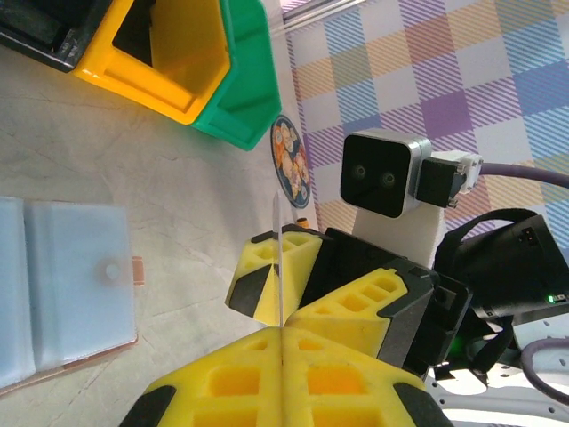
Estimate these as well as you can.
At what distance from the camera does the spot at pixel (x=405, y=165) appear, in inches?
6.9 inches
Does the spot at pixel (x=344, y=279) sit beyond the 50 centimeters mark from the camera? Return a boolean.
false
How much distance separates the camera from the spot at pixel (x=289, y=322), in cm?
12.5 centimeters
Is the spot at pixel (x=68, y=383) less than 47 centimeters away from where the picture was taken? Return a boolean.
true
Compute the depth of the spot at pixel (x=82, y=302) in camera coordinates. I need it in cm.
21.4 centimeters
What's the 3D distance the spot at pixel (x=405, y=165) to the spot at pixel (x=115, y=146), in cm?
22.3 centimeters
